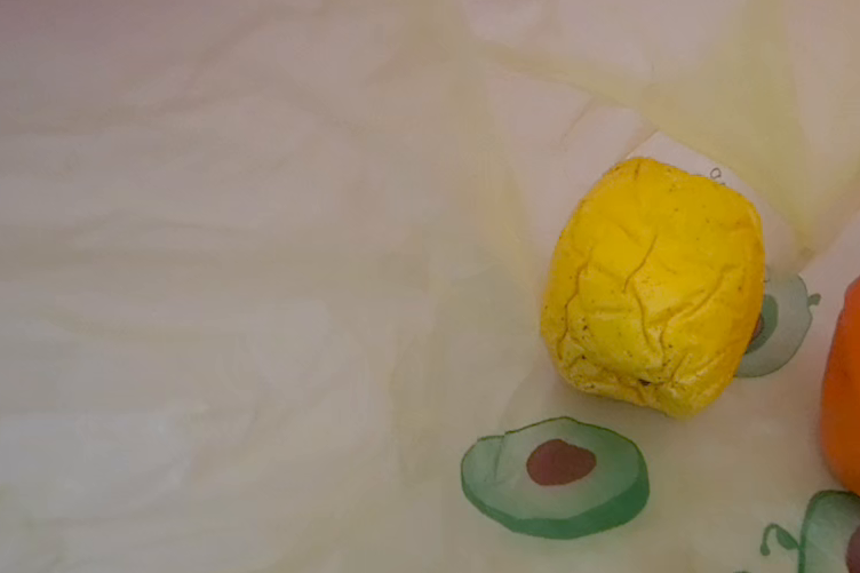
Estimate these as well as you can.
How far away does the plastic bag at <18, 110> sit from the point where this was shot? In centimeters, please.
34.2 cm
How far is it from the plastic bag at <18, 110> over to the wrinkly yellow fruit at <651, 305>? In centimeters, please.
30.3 cm
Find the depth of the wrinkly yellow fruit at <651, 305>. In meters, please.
0.208 m
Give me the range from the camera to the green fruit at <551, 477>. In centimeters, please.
23.8 cm
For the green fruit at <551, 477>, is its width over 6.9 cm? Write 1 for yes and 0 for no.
0
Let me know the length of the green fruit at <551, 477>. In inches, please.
2.2 in
